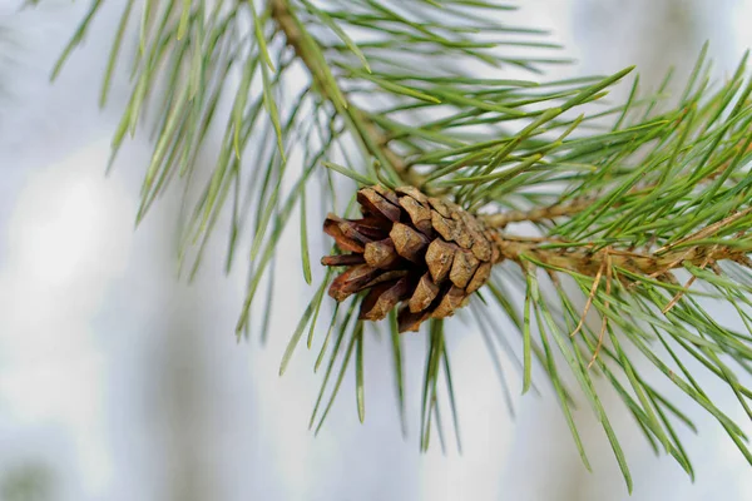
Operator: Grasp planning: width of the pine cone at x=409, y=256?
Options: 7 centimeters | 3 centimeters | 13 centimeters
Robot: 3 centimeters
